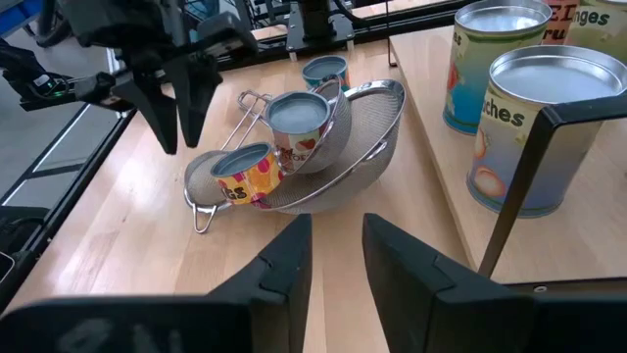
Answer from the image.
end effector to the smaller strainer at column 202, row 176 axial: 9.2 in.
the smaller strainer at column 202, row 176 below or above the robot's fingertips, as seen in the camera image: Above.
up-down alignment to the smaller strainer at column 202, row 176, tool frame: 2.6 in down.
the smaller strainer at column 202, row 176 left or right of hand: Left.
